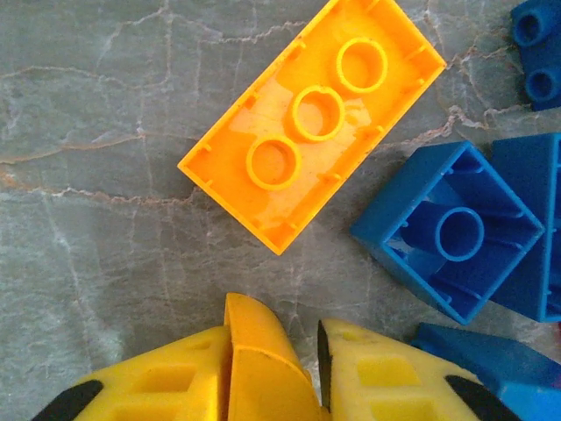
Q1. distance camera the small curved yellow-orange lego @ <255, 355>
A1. 6.4 cm

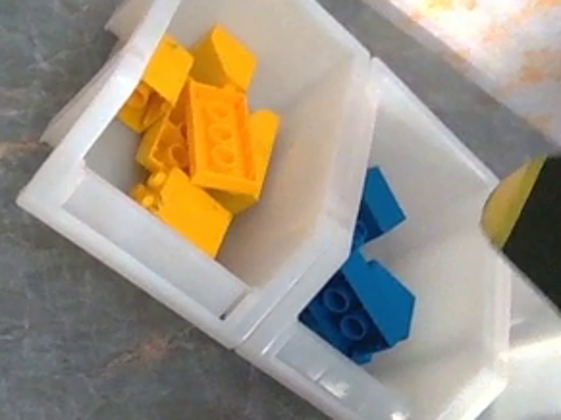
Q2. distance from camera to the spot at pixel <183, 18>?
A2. 42.4 cm

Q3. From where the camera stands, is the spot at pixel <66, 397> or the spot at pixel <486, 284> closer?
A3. the spot at pixel <66, 397>

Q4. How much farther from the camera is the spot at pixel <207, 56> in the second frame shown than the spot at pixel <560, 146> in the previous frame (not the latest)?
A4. 33.5 cm

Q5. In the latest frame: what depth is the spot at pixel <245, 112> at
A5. 39.6 cm

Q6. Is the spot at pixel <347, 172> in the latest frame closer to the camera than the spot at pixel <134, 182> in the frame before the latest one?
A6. nope

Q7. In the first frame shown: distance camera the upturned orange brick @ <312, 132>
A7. 8.8 cm

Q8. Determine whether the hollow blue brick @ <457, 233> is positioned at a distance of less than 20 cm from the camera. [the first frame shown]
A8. yep

